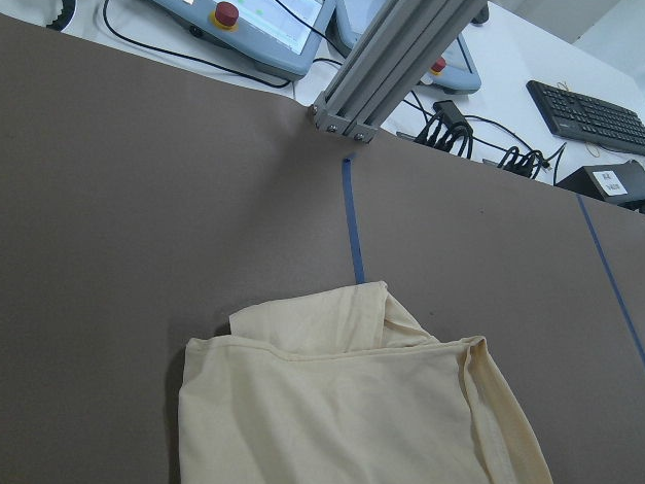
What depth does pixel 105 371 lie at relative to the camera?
0.948 ft

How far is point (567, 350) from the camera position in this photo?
1.667 ft

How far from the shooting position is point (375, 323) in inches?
14.93

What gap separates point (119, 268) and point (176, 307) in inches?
1.81

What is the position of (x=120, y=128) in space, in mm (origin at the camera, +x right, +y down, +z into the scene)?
(-159, -90, 377)

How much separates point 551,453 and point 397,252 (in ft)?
0.741

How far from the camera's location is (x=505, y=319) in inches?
19.09

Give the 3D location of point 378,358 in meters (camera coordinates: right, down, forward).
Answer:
(0.042, 0.089, 0.366)

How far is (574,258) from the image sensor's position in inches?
23.70

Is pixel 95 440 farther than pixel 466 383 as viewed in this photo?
No

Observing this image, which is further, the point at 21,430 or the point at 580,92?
the point at 580,92

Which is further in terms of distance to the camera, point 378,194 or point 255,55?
point 255,55

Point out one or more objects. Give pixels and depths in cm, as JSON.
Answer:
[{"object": "aluminium post", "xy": [393, 56], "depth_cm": 41.1}]

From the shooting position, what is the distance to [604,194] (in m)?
0.821

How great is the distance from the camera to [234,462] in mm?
288

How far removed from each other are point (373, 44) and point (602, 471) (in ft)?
1.451

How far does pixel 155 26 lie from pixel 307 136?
0.926ft

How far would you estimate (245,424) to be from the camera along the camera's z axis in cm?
29.8
